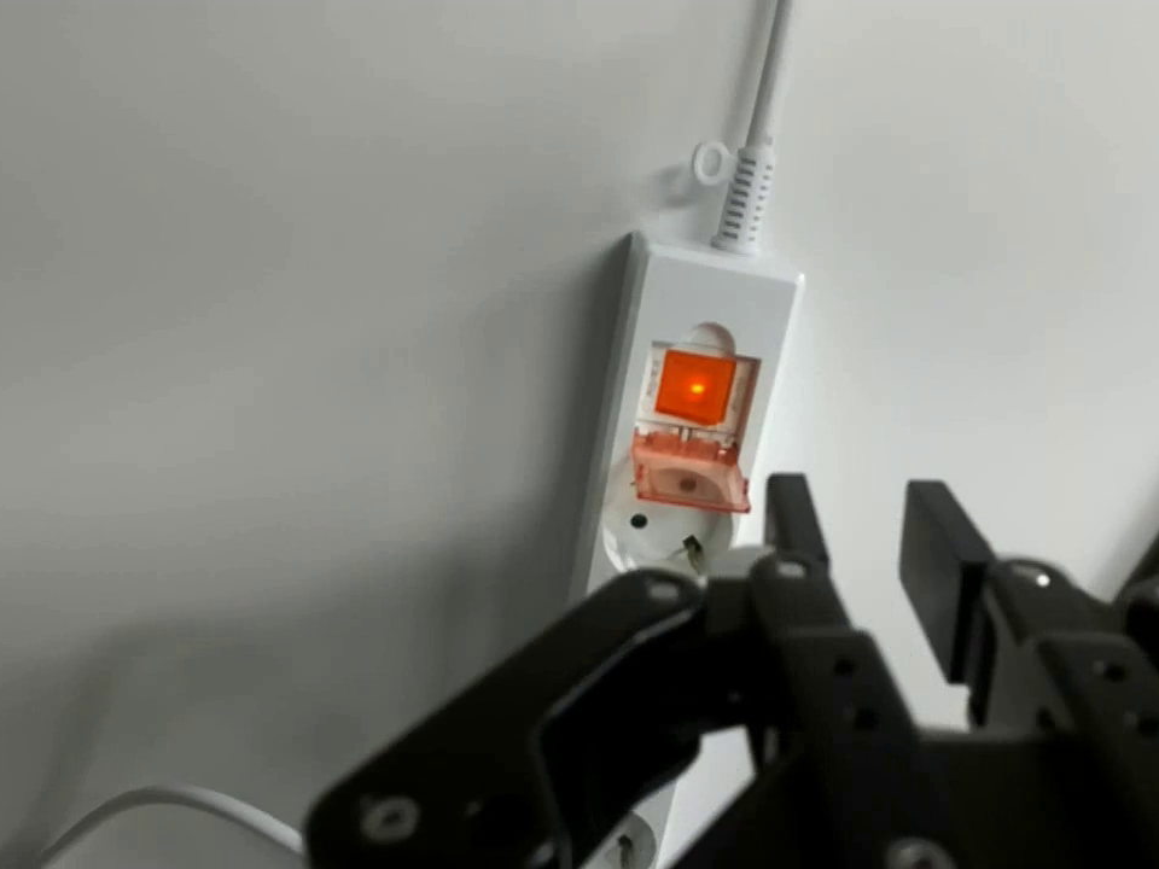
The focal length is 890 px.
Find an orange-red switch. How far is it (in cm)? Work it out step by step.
Pixel: (694, 375)
Edges: (660, 379), (730, 394)
Apparent size = √((730 - 660)² + (394 - 379)²) = 72 px
Actual size ≈ 2.1 cm
Distance = focal length × actual size / apparent size = 890 × 2.1 / 72 = 26.0 cm
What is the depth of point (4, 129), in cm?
24.7
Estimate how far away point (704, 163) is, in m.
0.27
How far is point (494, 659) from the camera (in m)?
0.33
